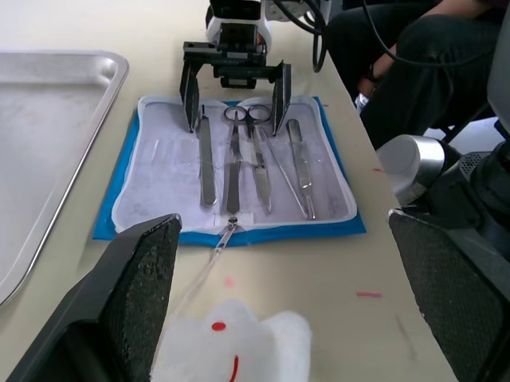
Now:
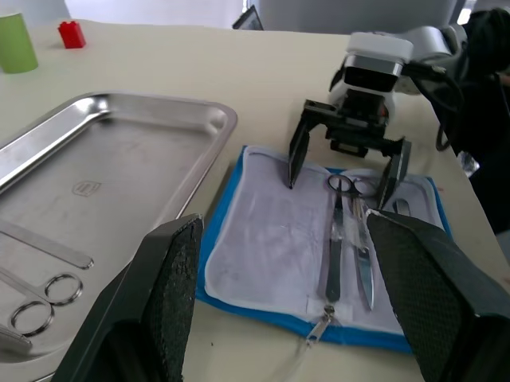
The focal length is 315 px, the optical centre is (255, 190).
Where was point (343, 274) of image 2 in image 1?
[243, 191]
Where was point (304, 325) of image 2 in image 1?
[213, 237]
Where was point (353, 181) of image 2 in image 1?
[247, 110]
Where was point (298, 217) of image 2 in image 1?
[200, 150]
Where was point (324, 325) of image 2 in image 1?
[230, 233]
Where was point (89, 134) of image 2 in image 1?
out of view
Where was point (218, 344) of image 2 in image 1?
hidden
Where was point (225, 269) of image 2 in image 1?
[134, 207]
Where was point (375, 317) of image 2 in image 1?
[272, 219]
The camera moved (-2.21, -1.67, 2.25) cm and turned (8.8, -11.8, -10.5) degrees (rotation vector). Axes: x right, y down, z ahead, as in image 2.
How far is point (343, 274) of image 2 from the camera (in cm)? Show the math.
Match in image 1: (243, 191)
Lens distortion: small
Corrected for the turn = (243, 191) rotated by (-8.8, 11.8, 10.5) degrees = (304, 244)
Parallax in x = 304 - 343 = -39 px
Pixels from centre = 304 - 255 = 49 px
Depth = (focal length · move right - pixels from centre · move ahead) / parallax = (315 · (-2.21) - 49 · 2.25) / (-39) = (-696.15 - 110.25) / (-39) = -806.4 / (-39) = 20.7 cm
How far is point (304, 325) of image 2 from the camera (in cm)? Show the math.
Match in image 1: (213, 237)
Lens distortion: small
Corrected for the turn = (213, 237) rotated by (-8.8, 11.8, 10.5) degrees = (265, 284)
Parallax in y = 284 - 325 = -41 px
Pixels from centre = 284 - 190 = 94 px
Depth = (focal length · move down - pixels from centre · move ahead) / parallax = (315 · (-1.67) - 94 · 2.25) / (-41) = (-526.05 - 211.5) / (-41) = -737.55 / (-41) = 18.0 cm
